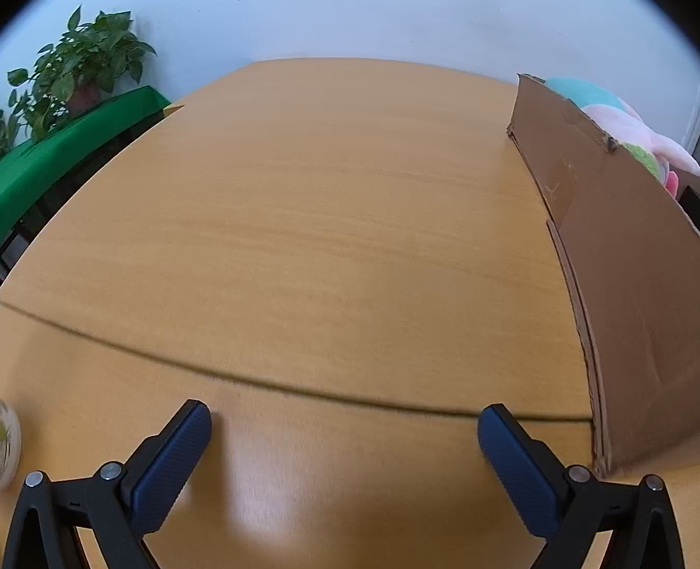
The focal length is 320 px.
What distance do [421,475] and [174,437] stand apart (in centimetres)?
8.5

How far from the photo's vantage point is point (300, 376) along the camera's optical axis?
123mm

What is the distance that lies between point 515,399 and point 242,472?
11.2 cm

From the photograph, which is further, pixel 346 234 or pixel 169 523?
pixel 346 234

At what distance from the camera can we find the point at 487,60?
0.566 meters

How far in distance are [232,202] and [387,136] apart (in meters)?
0.160

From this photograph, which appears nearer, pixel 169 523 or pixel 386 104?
pixel 169 523

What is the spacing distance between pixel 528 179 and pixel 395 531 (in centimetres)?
27.3

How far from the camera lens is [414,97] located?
380 millimetres

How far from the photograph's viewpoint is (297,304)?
0.146 metres

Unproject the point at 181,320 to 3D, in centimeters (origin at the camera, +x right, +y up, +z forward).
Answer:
(-8.2, -1.6, 13.8)

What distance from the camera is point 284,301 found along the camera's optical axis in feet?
0.482

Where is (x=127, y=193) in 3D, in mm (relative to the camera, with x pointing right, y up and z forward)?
(-192, 84, 219)

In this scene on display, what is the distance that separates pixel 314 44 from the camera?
0.609m

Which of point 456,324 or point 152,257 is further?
point 152,257

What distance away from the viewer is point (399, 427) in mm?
110

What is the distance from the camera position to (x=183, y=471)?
75 millimetres

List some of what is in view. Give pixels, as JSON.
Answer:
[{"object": "box", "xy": [650, 283]}]
